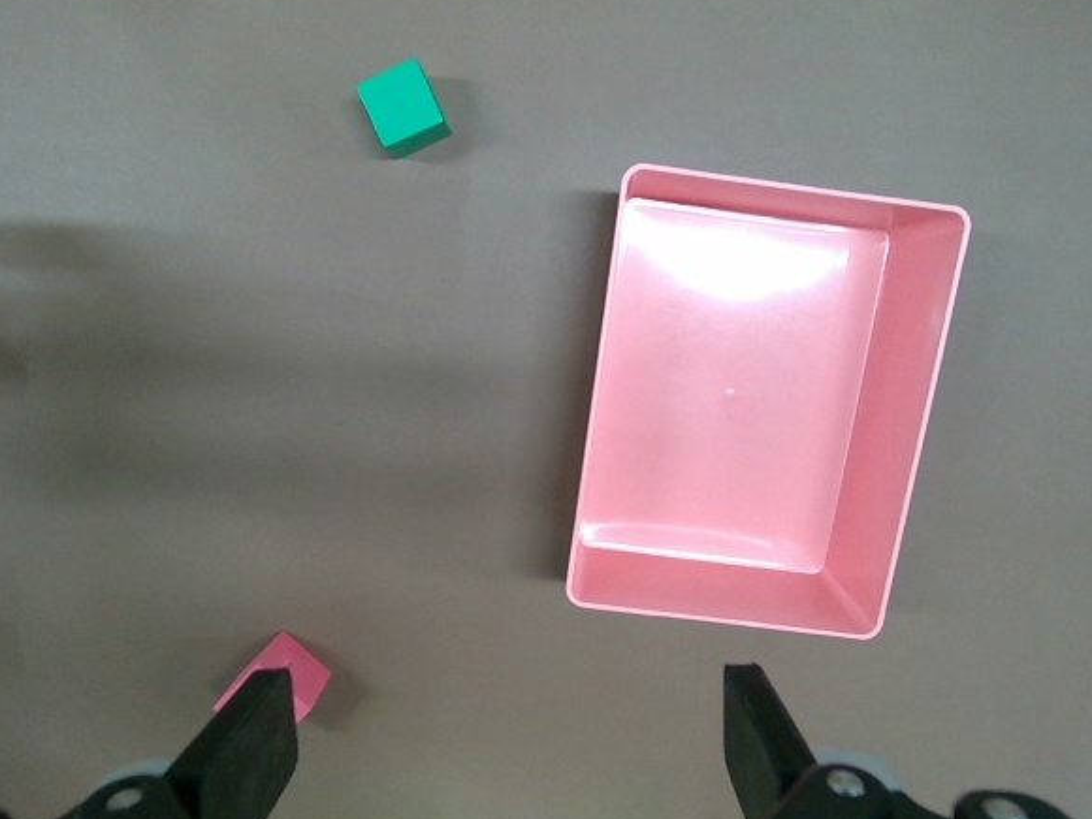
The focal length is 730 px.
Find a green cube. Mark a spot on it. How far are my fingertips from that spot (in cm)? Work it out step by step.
Where the fingertips would meet: pixel (510, 676), depth ≈ 16.4 cm
Green cube: pixel (400, 102), depth ≈ 52.7 cm
Forward = object depth − fingertip depth = 52.7 − 16.4 = 36.3 cm
Right of the fingertips ≈ -10.4 cm
Down from the fingertips ≈ -28.4 cm
Distance = √(forward² + right² + down²) = √(36.3² + (-10.4)² + (-28.4)²) = 47.2 cm
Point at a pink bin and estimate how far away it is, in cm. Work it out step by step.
Location: (776, 315)
Opposite edges: (596, 382), (923, 427)
Size in the image = √((923 − 596)² + (427 − 382)²) = 330 px
Actual size ≈ 25.1 cm
Depth = focal length × actual size ÷ size in the image = 730 × 25.1 ÷ 330 = 55.5 cm
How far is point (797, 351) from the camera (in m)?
0.607
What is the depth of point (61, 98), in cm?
57.5
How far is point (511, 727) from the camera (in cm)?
67.4
